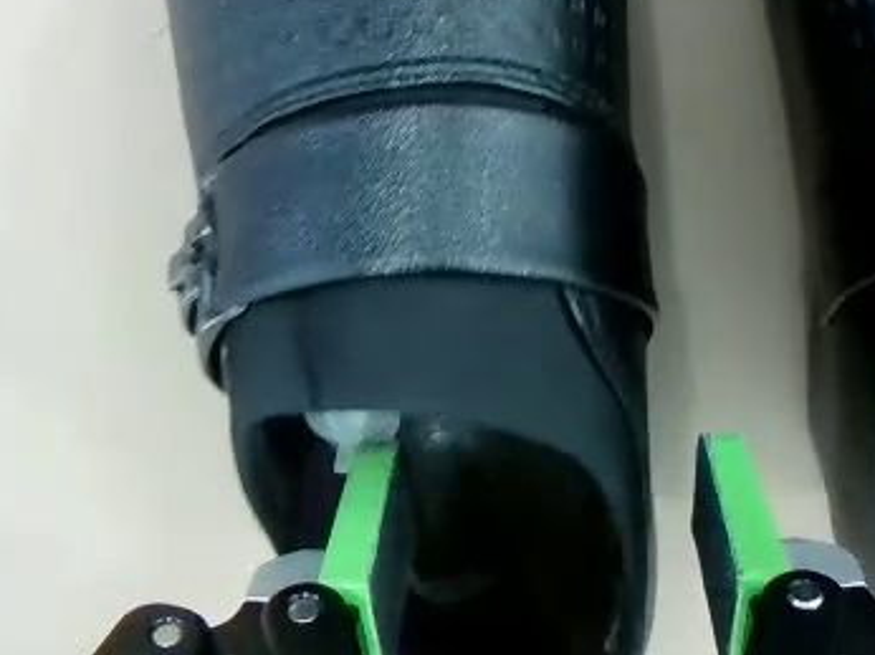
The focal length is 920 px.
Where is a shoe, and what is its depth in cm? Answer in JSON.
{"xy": [416, 259], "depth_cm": 11.2}
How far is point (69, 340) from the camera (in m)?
0.222
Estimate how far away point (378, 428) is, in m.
0.127
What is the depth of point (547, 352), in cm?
11.5
